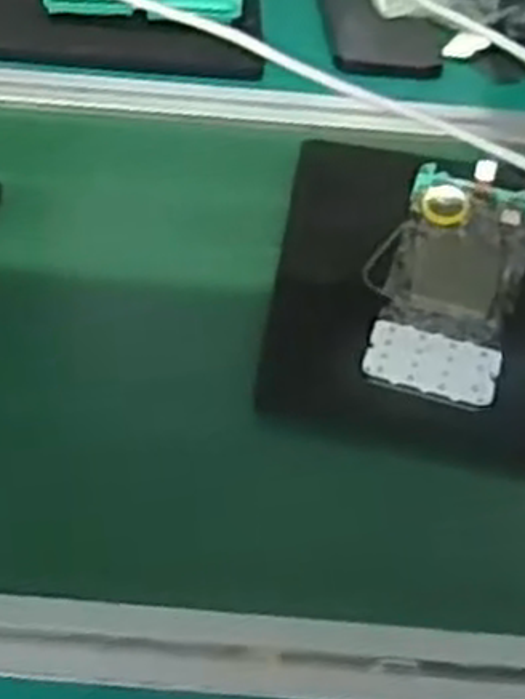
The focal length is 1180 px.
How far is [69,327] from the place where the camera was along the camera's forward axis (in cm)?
65.0

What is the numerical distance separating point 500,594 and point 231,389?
171 millimetres

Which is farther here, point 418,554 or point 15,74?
point 15,74

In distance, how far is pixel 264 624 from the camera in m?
0.521

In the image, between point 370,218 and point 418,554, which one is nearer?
point 418,554

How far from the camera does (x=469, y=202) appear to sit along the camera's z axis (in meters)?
0.678

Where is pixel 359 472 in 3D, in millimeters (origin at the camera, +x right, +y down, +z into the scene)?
(49, 63, 611)

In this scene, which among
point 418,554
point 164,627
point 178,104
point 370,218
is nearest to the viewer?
point 164,627

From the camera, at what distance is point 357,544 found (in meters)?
0.603

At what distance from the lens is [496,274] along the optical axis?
2.165 ft

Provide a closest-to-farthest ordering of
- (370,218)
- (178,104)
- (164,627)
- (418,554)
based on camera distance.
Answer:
(164,627), (418,554), (370,218), (178,104)

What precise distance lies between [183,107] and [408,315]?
28.3 centimetres

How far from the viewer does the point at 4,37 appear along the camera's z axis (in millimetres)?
882

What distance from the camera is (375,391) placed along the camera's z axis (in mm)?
622

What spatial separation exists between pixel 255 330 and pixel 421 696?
0.243m

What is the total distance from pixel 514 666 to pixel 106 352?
267 millimetres

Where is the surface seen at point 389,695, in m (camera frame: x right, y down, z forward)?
(0.050, 0.138, 0.477)

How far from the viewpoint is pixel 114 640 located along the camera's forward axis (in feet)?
1.624

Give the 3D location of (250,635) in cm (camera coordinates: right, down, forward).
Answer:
(-0.5, 12.5, 51.2)

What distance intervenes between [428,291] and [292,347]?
0.079 meters

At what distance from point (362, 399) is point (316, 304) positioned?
66 mm

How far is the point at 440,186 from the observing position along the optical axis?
682mm
